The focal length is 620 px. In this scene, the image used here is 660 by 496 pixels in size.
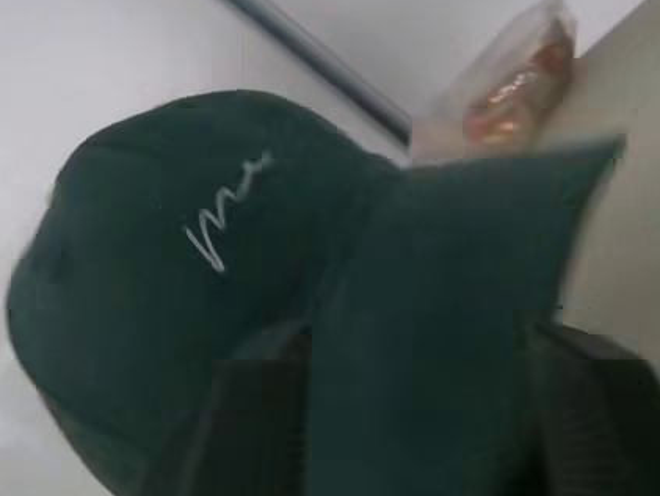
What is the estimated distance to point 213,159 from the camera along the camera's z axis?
0.769 feet

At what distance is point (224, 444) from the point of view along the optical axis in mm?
65

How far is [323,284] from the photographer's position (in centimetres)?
22.2

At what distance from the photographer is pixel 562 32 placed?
696 millimetres

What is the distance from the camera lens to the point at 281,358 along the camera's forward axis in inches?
3.05
